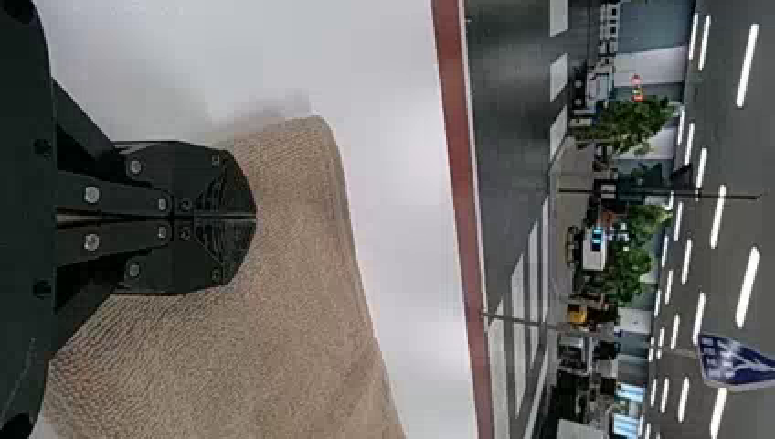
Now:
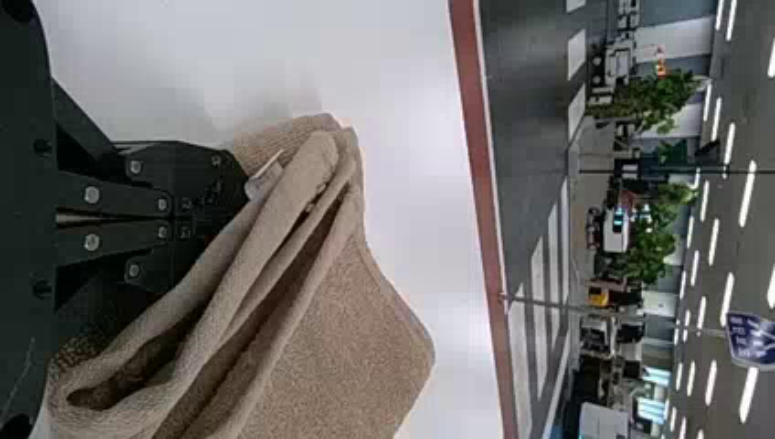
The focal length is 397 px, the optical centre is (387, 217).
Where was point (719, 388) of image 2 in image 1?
[691, 407]
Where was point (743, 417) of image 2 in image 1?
[713, 435]
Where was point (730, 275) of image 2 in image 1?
[701, 295]
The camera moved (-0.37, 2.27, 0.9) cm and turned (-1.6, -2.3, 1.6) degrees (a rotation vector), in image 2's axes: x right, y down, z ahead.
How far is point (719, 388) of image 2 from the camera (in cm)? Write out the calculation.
Match in image 1: (691, 407)
Lens distortion: small
Without the rotation = (691, 407) rotated by (1.6, 2.3, -1.6) degrees = (718, 391)
Shift in y = 391 - 388 = 3 px, too small to triangulate
Estimated depth: about 583.5 cm
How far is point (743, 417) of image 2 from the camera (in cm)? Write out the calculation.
Match in image 1: (713, 435)
Lens distortion: small
Without the rotation = (713, 435) rotated by (1.6, 2.3, -1.6) degrees = (741, 419)
Shift in x = 741 - 743 = -2 px, too small to triangulate
Estimated depth: about 522.8 cm
